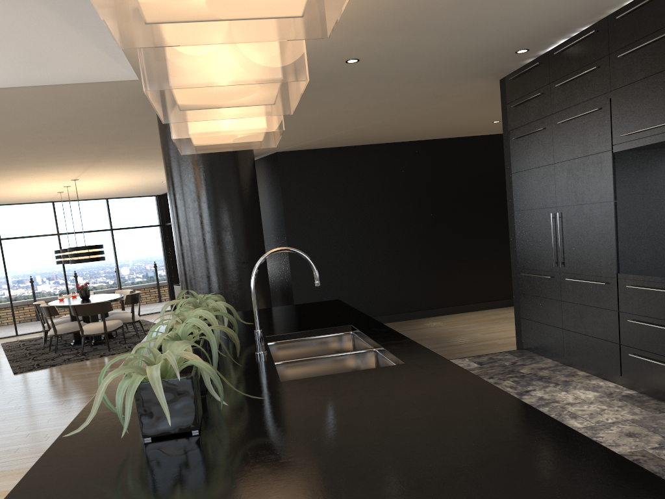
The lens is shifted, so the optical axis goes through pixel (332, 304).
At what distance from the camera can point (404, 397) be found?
61.2 inches

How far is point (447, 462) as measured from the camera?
3.65 ft

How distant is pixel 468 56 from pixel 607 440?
9.71 feet

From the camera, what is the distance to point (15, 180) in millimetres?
8576

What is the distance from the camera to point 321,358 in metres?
2.32

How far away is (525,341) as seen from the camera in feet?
17.6

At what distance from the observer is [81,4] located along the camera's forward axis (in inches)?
157

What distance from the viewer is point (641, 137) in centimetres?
358

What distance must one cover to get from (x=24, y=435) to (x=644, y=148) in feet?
18.0

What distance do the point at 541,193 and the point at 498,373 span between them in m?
1.54

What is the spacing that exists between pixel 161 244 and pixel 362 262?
6.56 metres

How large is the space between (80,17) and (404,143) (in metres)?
5.52

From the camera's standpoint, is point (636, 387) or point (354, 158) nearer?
point (636, 387)

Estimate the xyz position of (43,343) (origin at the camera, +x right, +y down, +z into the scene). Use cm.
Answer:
(-502, 68, 997)

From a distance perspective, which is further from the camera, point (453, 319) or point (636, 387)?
point (453, 319)

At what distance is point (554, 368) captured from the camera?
470 cm

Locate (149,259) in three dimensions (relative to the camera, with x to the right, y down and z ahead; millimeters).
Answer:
(-4270, -1048, 13391)

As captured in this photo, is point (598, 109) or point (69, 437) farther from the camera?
point (598, 109)

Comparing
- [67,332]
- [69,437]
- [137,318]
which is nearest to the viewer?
[69,437]

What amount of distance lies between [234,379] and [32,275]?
11881 mm

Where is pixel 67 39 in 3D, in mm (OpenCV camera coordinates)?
(-1844, -1842, 3995)

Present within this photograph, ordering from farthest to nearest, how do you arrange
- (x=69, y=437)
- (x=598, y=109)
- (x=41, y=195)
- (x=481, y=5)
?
(x=41, y=195) → (x=598, y=109) → (x=481, y=5) → (x=69, y=437)

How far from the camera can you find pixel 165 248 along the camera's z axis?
44.1 ft
